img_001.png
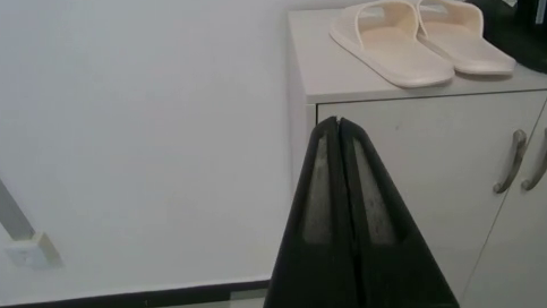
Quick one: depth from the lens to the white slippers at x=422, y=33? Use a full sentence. The picture puts the white slippers at x=422, y=33 at a depth of 37.3 centimeters.
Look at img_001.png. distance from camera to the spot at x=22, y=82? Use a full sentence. The distance from the camera to the spot at x=22, y=82 comes out to 59.2 centimeters.
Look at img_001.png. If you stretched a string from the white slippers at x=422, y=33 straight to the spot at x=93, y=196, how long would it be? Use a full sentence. The distance of the white slippers at x=422, y=33 from the spot at x=93, y=196 is about 63.8 centimeters.
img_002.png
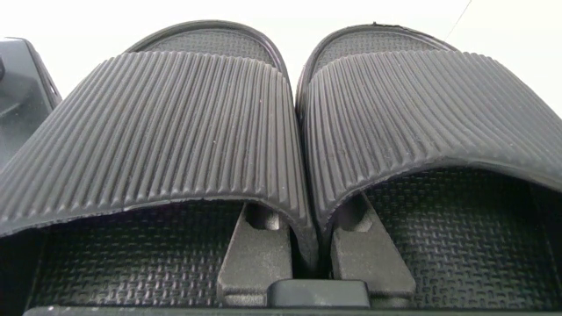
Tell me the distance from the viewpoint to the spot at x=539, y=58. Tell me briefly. The spot at x=539, y=58 is at a depth of 37.3 centimeters.
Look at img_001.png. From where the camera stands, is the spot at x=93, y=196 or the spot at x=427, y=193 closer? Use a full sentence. For the spot at x=93, y=196 versus the spot at x=427, y=193, closer to the camera is the spot at x=427, y=193.
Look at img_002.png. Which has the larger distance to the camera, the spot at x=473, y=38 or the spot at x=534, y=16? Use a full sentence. Of the pair the spot at x=473, y=38 and the spot at x=534, y=16, the one farther out is the spot at x=473, y=38.
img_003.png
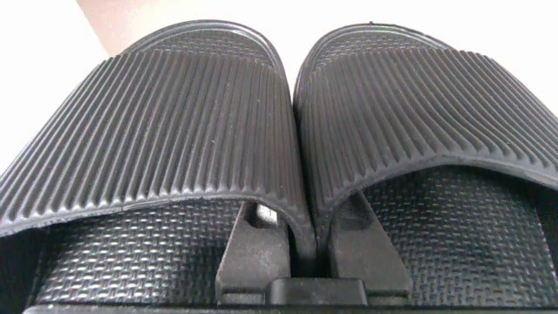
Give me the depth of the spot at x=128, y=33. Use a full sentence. Along the camera's viewing axis, the spot at x=128, y=33 is 32.3 centimeters out.
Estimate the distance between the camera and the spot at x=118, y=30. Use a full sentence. The distance between the lens and the spot at x=118, y=30 is 31.8 centimeters.
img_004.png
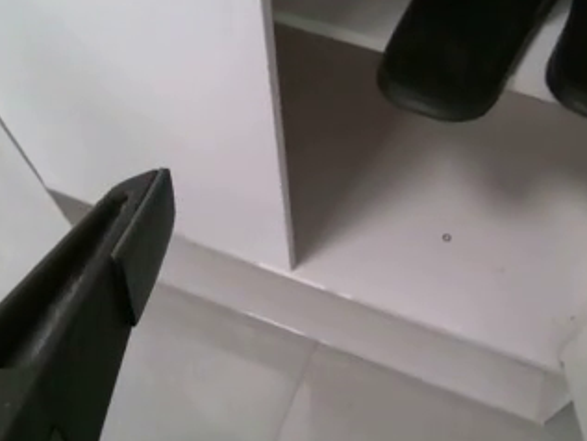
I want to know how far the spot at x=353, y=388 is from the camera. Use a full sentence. Seen from the camera, the spot at x=353, y=388 lies at a depth of 57.5 centimeters.
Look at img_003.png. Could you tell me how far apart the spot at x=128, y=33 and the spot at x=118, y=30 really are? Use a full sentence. The actual distance between the spot at x=128, y=33 and the spot at x=118, y=30 is close to 1.1 centimeters.
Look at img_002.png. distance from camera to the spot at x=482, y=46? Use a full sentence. In camera coordinates, the spot at x=482, y=46 has a depth of 42.6 centimeters.
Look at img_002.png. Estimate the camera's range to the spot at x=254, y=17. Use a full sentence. From the lens, the spot at x=254, y=17 is about 45.2 centimeters away.
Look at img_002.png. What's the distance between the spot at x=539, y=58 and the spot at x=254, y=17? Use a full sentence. The real-world distance between the spot at x=539, y=58 and the spot at x=254, y=17 is approximately 40.0 centimeters.
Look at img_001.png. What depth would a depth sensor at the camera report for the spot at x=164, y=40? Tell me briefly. The spot at x=164, y=40 is at a depth of 56.2 centimeters.
